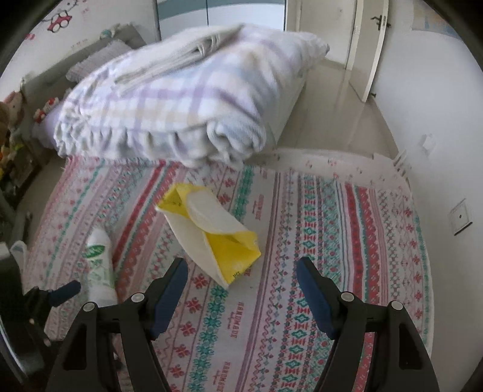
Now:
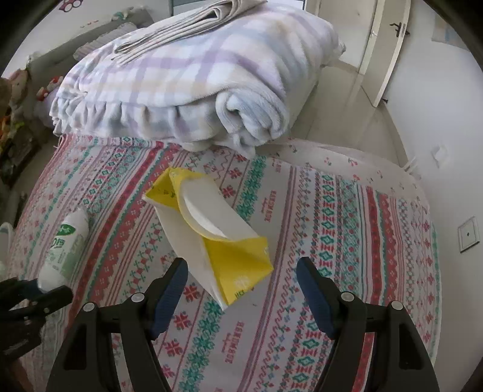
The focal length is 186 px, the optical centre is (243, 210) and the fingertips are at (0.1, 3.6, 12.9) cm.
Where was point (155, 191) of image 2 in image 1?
[166, 203]
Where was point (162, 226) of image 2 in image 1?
[172, 230]
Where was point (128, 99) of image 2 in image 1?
[132, 125]
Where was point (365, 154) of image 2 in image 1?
[345, 153]
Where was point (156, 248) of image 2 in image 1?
[169, 249]
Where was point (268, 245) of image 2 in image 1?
[258, 237]
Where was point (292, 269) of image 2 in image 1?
[280, 257]
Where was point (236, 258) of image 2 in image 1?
[231, 249]
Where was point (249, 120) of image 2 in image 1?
[234, 141]
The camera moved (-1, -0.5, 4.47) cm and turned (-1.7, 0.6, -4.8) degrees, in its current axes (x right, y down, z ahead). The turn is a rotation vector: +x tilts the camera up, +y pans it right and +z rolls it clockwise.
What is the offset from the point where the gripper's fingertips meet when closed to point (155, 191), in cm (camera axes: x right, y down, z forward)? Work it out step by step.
Match in image 1: (166, 203)
Lens distortion: small
With the camera's turn undone = (166, 203) rotated by (1.7, -0.6, 4.8) degrees = (165, 191)
Shift in x = 165 - 155 = 10 px
Pixels from centre = 165 - 243 = -78 px
Depth = (focal length * move right - pixels from centre * move ahead) / shift = (186 * (-1) - (-78) * 4.47) / 10 = (-186 - (-348.66)) / 10 = 162.66 / 10 = 16.3 cm
Right of the camera: about -8.3 cm
Down from the camera: about -1.9 cm
Offset = (right, down, depth) - fingertips = (-8.3, -1.9, 16.3) - (0.1, 3.6, 12.9) = (-8.4, -5.5, 3.4) cm
Is that point where the fingertips would close? no
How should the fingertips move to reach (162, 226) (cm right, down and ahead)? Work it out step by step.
Match in image 1: (172, 230)
Lens distortion: small
With the camera's turn undone = (172, 230) rotated by (1.7, -0.6, 4.8) degrees = (169, 218)
Shift in y = 218 - 226 = -8 px, too small to triangulate
Estimated depth: about 17.1 cm
Right of the camera: about -7.9 cm
Down from the camera: about 1.5 cm
Offset = (right, down, depth) - fingertips = (-7.9, 1.5, 17.1) - (0.1, 3.6, 12.9) = (-8.0, -2.1, 4.2) cm
Is that point where the fingertips would close? no
